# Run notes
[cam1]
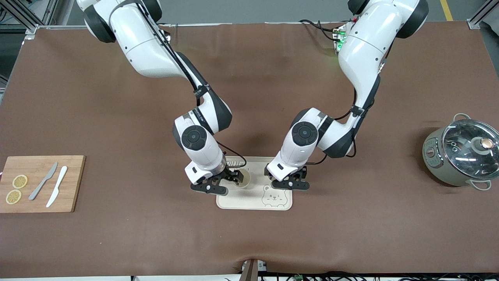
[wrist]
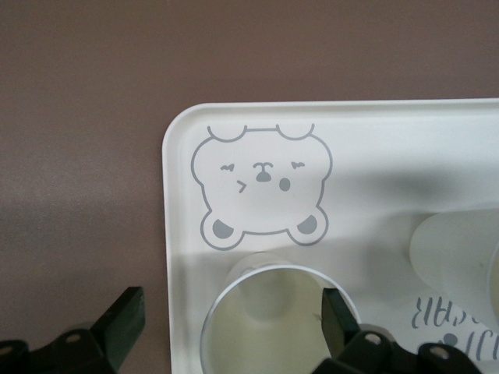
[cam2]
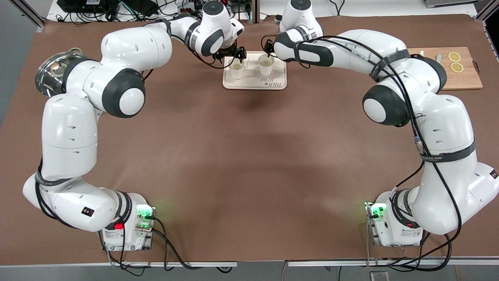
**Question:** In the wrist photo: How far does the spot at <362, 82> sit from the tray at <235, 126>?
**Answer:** 4 inches.

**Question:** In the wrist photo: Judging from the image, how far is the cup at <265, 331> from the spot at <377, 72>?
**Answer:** 8 inches.

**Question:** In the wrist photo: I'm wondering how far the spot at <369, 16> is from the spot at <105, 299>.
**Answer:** 11 inches.

